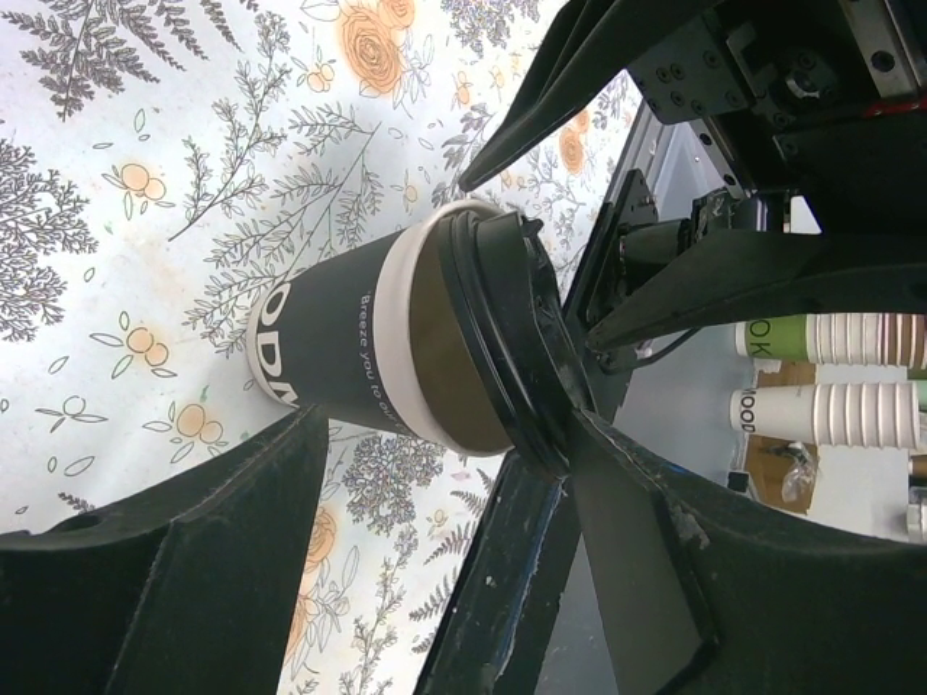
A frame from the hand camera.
Q1. Determine the left-right offset of the cup seen at <358, 339> from the fingertips. (Unit: mm) A rough figure will do.
A1. 27 left

Q2. How far must you still advance to be level with the cup seen at <358, 339>, in mm? A rough figure will do. Leave out the unit.
A2. 31

